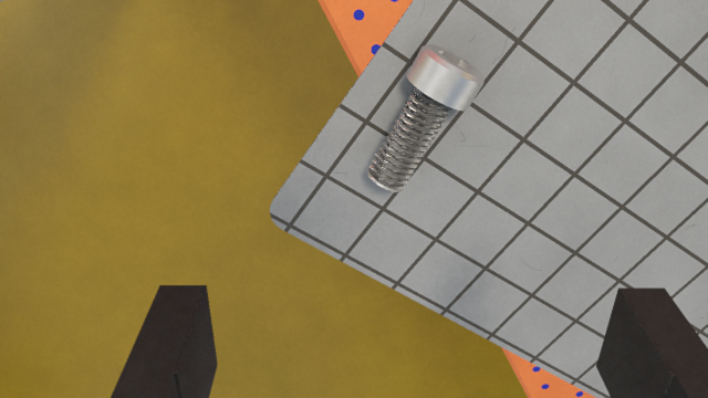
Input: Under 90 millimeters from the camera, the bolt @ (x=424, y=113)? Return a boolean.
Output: False
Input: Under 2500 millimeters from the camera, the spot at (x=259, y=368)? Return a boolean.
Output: True
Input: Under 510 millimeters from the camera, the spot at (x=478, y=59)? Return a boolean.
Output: True
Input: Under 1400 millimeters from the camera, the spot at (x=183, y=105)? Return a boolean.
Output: True
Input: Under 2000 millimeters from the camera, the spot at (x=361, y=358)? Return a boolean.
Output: True
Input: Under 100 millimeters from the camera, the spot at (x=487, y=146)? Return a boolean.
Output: False
